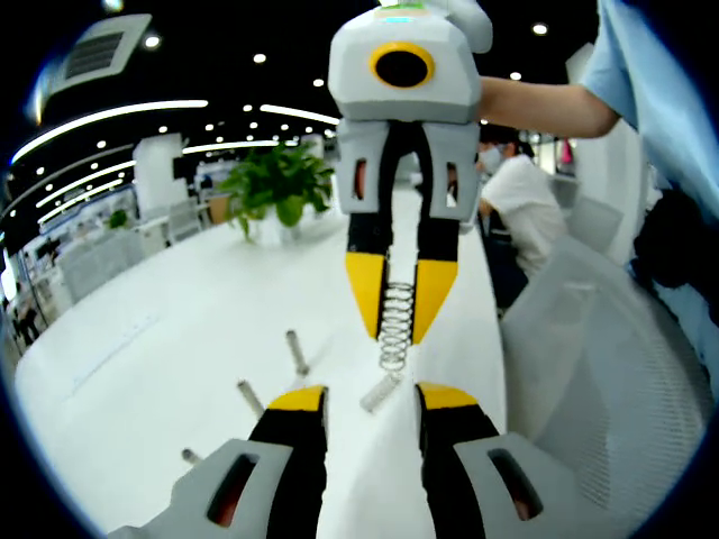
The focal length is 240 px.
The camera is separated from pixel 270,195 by 545 millimeters.
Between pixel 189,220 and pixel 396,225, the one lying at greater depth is pixel 189,220.
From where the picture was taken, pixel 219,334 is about 303 millimeters away.
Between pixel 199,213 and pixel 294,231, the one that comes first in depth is pixel 294,231.
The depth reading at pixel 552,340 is 194 millimeters.
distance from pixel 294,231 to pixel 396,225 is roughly 334 millimeters
